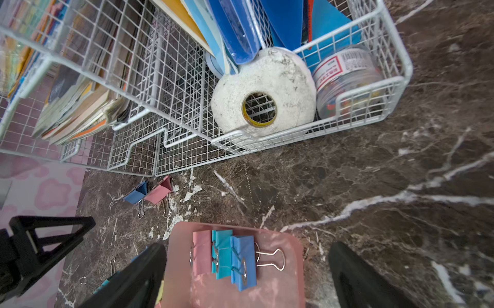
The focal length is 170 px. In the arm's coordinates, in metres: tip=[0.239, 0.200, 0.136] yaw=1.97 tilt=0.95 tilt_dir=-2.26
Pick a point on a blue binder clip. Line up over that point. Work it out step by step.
Blue binder clip: at (224, 253)
Spot straight below the gripper: (306, 237)
Gap right in the image ~ -0.097 m
Gap up in the image ~ -0.021 m
Image right, in the arm's axes = (cos(yaw), sin(yaw)) = (cos(1.97), sin(1.97)) = (-0.389, 0.921)
Image up, in the arm's axes = (-sin(yaw), cos(yaw)) = (-0.921, -0.389)
Move = gap right * image right + gap up * image up = -0.097 * (-0.389, 0.921) + (-0.021) * (-0.921, -0.389) = (0.057, -0.081) m
New position = tip + move = (0.239, 0.200) + (0.057, -0.081) = (0.296, 0.119) m
Distance to move = sqrt(0.057**2 + (-0.081)**2) = 0.099 m
Lined up to begin with (within 0.02 m)? 0.099 >= 0.02, so no
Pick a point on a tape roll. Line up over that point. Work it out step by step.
Tape roll: at (263, 90)
Spot straight below the gripper: (306, 237)
Gap right in the image ~ -0.010 m
Gap up in the image ~ 0.138 m
Image right, in the arm's axes = (cos(yaw), sin(yaw)) = (cos(1.97), sin(1.97)) = (-0.389, 0.921)
Image up, in the arm's axes = (-sin(yaw), cos(yaw)) = (-0.921, -0.389)
Move = gap right * image right + gap up * image up = -0.010 * (-0.389, 0.921) + 0.138 * (-0.921, -0.389) = (-0.123, -0.063) m
New position = tip + move = (0.239, 0.200) + (-0.123, -0.063) = (0.116, 0.137) m
Distance to move = sqrt((-0.123)**2 + (-0.063)**2) = 0.138 m
Lined up to begin with (within 0.02 m)? 0.138 >= 0.02, so no
